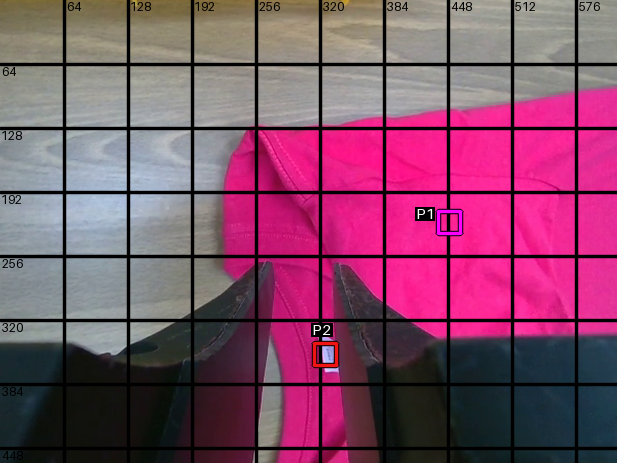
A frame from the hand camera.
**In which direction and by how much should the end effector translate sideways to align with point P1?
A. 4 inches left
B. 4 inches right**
B.

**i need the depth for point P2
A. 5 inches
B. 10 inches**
B.

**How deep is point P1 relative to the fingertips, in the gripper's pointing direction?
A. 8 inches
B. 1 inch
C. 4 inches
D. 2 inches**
C.

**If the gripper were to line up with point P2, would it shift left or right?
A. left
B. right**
B.

